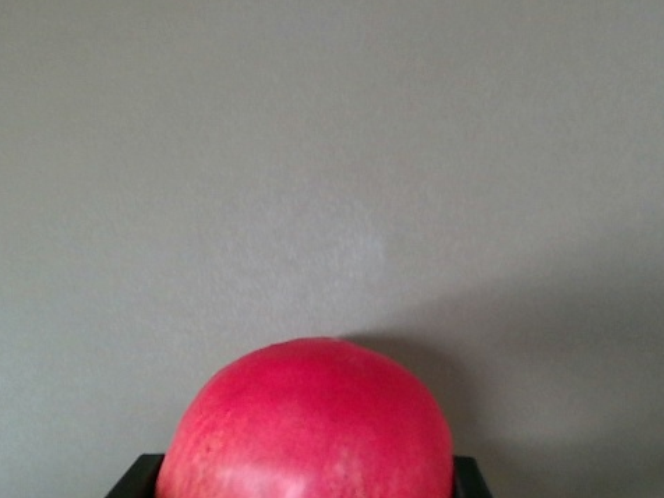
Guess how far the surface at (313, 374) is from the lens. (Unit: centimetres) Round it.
13 cm

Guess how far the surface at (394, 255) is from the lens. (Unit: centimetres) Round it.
18 cm

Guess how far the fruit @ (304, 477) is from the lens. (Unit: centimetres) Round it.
11 cm

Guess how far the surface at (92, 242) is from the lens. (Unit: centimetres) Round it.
21 cm

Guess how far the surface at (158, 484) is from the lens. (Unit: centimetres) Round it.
13 cm

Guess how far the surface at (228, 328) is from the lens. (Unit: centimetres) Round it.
19 cm

